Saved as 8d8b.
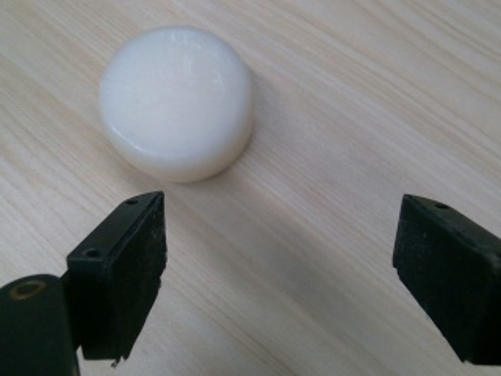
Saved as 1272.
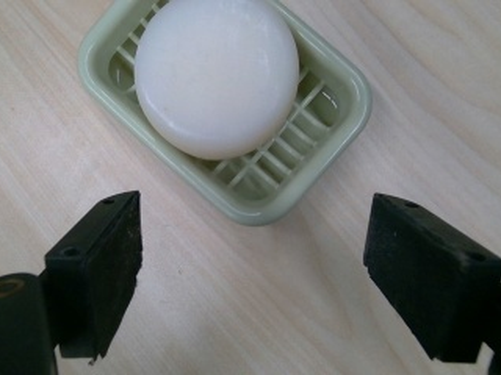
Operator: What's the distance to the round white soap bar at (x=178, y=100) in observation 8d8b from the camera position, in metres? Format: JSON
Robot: {"value_m": 0.135}
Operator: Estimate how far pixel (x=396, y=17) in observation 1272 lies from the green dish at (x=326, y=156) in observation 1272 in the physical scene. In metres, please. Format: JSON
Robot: {"value_m": 0.086}
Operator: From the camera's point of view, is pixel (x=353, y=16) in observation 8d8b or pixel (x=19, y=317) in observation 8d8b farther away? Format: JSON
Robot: {"value": "pixel (x=353, y=16) in observation 8d8b"}
